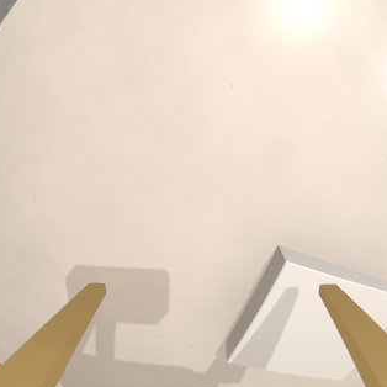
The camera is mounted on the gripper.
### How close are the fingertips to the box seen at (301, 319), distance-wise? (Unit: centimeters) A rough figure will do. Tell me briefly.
8 cm away.

